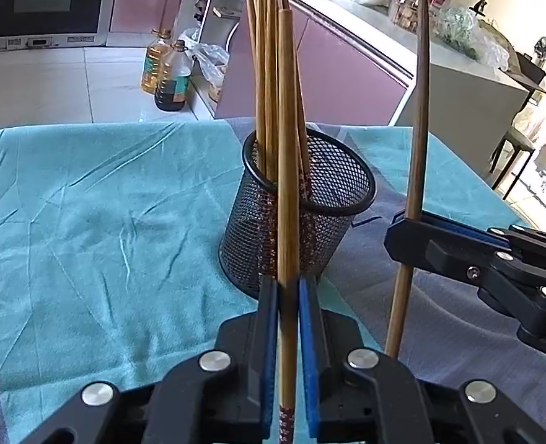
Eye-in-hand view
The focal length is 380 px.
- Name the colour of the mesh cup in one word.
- Black
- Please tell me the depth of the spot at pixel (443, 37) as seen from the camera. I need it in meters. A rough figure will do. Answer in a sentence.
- The depth at the spot at pixel (443, 37) is 1.0 meters.
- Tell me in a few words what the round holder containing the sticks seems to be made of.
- Black metal mesh
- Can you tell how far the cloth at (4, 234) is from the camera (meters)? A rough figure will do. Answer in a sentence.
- The depth at the cloth at (4, 234) is 0.2 meters.
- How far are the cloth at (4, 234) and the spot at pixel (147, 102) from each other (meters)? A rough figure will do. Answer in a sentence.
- The estimated distance from the spot at pixel (147, 102) to the cloth at (4, 234) is 1.7 meters.
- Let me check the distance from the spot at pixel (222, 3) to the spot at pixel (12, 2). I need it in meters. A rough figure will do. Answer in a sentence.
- A string stretched from the spot at pixel (222, 3) to the spot at pixel (12, 2) would measure 1.3 meters.
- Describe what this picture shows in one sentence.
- A black gripper holds a thin wooden stick in front of a black mesh cup of similar sticks on a cloth-covered surface, with another gripper and stick at the right and bottles on the floor behind.
